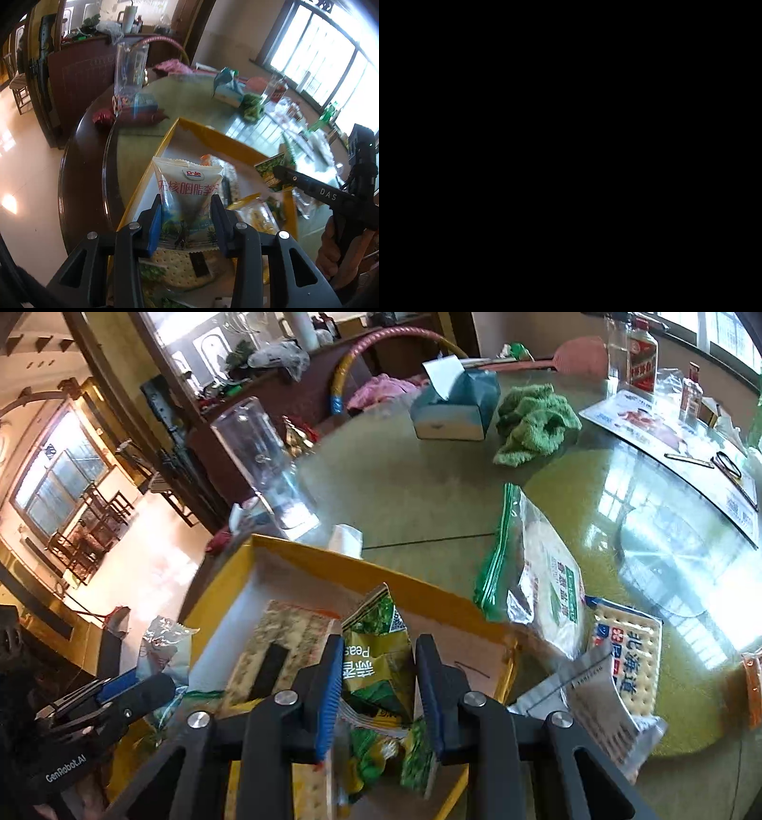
Which one is deeper in the image, the point at x=207, y=58 or the white Dole snack pouch at x=186, y=190? Use a full sentence.
In terms of distance to the camera, between the white Dole snack pouch at x=186, y=190 and the point at x=207, y=58 the larger belongs to the point at x=207, y=58.
Can you tell me whether the point at x=266, y=61 or the point at x=276, y=203 is closer to the camera? Use a full sentence.
Comparing how far the point at x=266, y=61 and the point at x=276, y=203 are from the camera, the nearer is the point at x=276, y=203.
Is the camera more than 20 cm away from the point at x=187, y=94? True or false?
true
Please tell me the depth of the point at x=146, y=225 as seen from the camera. Use a full sentence.
The point at x=146, y=225 is at a depth of 7.6 cm.
What's the camera depth reading for the point at x=126, y=165? Use a full sentence.
From the lens, the point at x=126, y=165 is about 19.6 cm away.
How far from the white Dole snack pouch at x=186, y=190 is the point at x=126, y=165? Use a full sentence.
Measured point to point, the point at x=126, y=165 and the white Dole snack pouch at x=186, y=190 are 12.6 cm apart.
